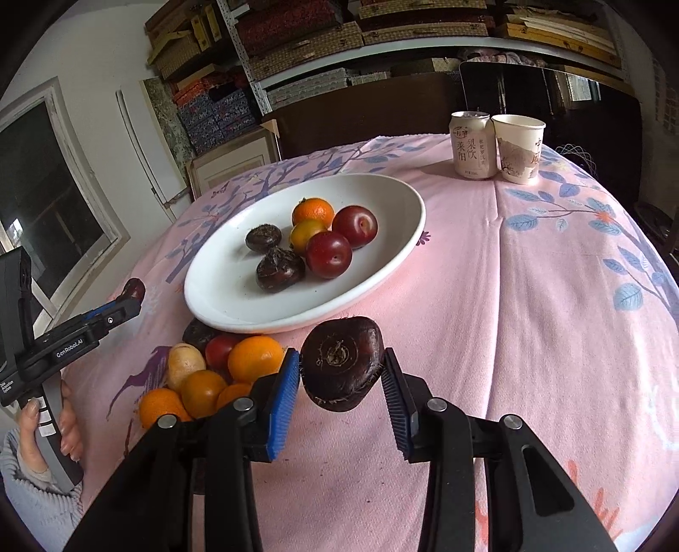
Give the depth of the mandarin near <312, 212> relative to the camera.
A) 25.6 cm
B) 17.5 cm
A) 25.6 cm
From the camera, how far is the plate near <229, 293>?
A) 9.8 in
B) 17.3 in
A) 9.8 in
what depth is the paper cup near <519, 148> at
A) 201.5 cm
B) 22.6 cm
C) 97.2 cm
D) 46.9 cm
B) 22.6 cm
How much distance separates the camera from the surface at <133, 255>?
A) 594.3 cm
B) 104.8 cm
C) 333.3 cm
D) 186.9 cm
B) 104.8 cm
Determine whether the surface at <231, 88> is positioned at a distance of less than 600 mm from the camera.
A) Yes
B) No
B) No
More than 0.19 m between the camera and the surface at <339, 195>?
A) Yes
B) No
A) Yes
